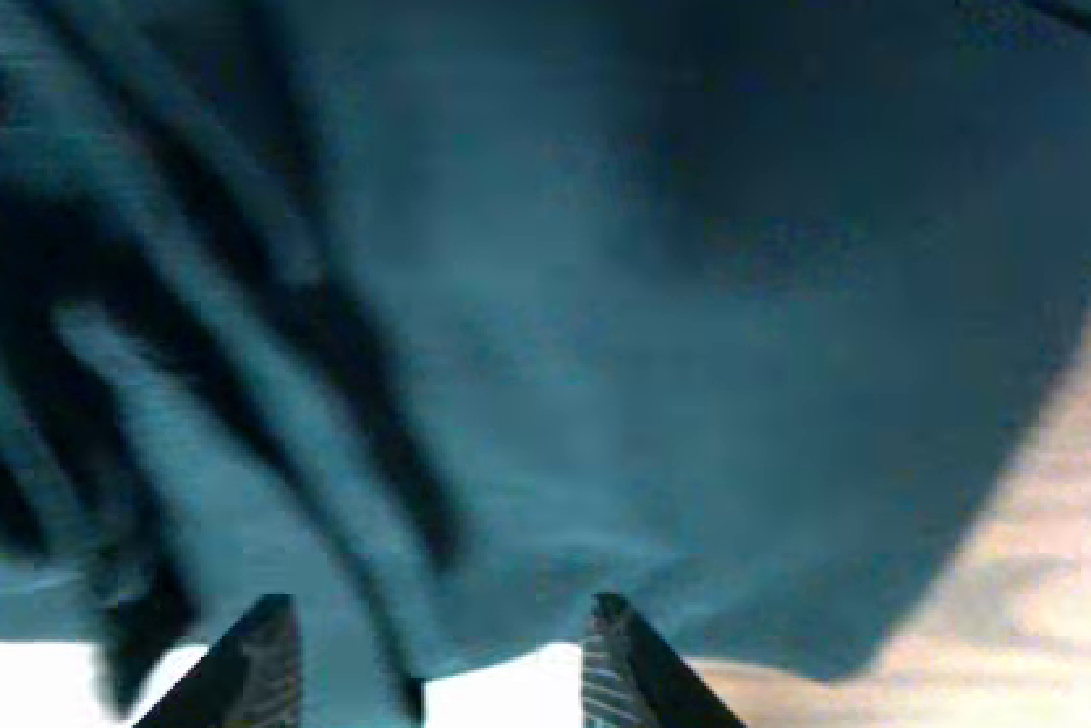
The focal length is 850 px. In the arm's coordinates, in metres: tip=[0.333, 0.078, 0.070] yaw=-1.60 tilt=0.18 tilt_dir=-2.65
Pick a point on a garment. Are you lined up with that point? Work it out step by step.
Garment: pixel (438, 257)
Where the gripper would land: (410, 304)
Gap right in the image ≈ 0.006 m
Gap up in the image ≈ 0.009 m
Image right, in the arm's axes = (cos(yaw), sin(yaw)) = (cos(-1.60), sin(-1.60)) = (-0.029, -1.000)
Image up, in the arm's axes = (-sin(yaw), cos(yaw)) = (1.000, -0.029)
Move = gap right × image right + gap up × image up = 0.006 × (-0.029, -1.000) + 0.009 × (1.000, -0.029) = (0.009, -0.006) m
Goal = tip + move = (0.333, 0.078) + (0.009, -0.006) = (0.342, 0.072) m
Distance to move = √(0.009² + (-0.006)²) = 0.011 m
Lined up (within 0.02 m)? 0.011 < 0.02, so yes
